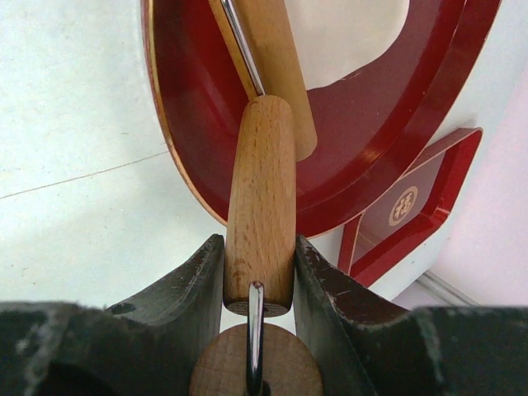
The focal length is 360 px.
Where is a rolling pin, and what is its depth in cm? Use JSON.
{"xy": [277, 131], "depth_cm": 14.7}
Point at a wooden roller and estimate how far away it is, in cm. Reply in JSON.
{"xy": [261, 235], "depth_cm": 11.9}
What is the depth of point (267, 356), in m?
0.09
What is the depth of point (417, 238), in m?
0.50
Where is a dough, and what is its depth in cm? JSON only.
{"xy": [346, 30], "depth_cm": 20.2}
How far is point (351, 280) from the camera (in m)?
0.09
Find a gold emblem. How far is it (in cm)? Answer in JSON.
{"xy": [404, 204], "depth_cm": 43.5}
